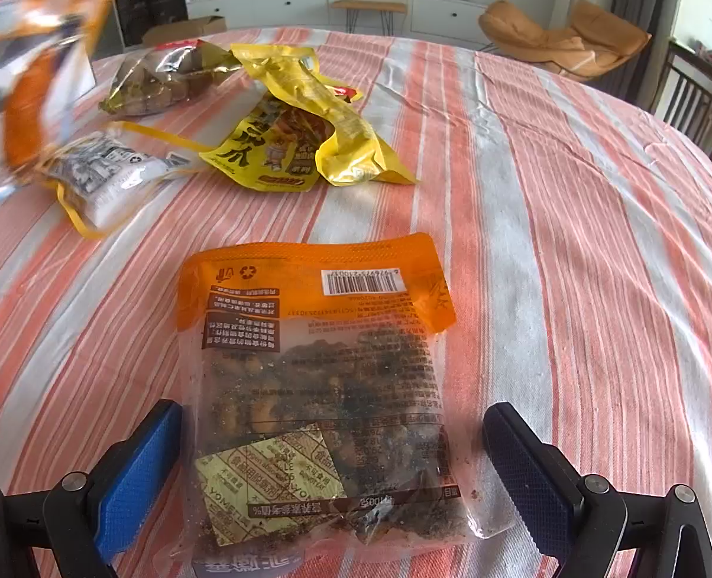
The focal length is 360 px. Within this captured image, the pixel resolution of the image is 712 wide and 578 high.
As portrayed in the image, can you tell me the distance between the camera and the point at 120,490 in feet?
0.196

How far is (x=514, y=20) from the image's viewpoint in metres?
1.384

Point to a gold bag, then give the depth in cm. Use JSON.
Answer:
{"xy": [157, 80], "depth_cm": 22.5}

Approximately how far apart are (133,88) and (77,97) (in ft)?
0.769

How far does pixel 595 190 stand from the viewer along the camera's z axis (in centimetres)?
20.5

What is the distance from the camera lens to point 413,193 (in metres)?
0.185

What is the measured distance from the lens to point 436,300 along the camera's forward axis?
13.3 cm

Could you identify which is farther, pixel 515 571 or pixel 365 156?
pixel 365 156

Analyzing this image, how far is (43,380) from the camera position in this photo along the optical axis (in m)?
0.108

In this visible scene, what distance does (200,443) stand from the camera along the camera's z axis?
0.273ft

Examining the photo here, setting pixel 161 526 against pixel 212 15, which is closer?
pixel 161 526

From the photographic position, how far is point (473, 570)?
0.267 ft

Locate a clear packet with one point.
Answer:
(110, 180)

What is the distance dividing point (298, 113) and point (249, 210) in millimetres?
69

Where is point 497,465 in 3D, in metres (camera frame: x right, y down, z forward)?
(0.044, 0.053, 0.096)

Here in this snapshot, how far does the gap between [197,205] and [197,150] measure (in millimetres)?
54

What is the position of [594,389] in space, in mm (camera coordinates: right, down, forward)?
(95, 38, 119)

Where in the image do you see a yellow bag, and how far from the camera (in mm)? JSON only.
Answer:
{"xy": [299, 130], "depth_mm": 191}

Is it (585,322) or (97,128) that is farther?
(97,128)

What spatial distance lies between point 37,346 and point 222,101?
0.237m
